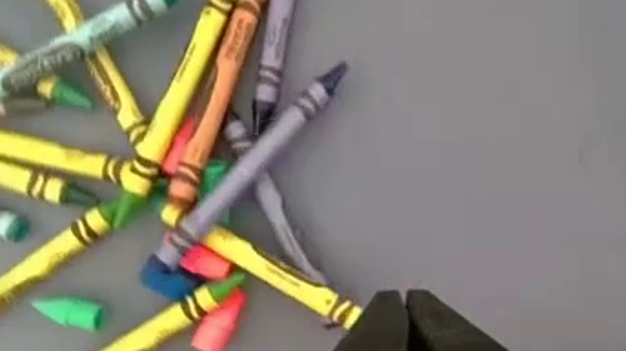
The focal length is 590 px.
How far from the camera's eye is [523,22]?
0.682 feet

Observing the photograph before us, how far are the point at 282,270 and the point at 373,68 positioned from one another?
0.076 meters

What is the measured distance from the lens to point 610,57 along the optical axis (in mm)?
207

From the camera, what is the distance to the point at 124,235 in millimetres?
212

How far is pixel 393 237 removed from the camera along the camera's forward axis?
0.688 feet

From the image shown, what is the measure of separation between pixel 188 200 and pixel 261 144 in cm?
3.1

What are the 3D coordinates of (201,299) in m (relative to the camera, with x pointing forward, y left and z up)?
(0.200, 0.038, -0.042)

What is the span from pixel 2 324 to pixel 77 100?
0.279 ft

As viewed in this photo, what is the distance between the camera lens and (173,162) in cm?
20.1

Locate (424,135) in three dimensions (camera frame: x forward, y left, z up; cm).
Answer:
(20.9, -3.9, 1.4)

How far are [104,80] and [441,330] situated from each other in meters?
0.160

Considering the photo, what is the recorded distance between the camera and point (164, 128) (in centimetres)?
19.8

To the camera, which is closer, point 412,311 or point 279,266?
point 412,311

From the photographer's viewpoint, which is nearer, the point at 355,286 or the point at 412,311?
the point at 412,311

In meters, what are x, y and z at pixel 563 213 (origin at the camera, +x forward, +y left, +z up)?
(0.208, -0.089, -0.014)

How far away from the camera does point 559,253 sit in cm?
20.8

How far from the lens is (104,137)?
21.2cm

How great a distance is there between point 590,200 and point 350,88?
0.310 feet

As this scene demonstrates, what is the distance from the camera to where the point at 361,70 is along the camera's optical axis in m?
0.210

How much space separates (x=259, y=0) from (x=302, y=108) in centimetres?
3.8

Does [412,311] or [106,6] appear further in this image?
[106,6]
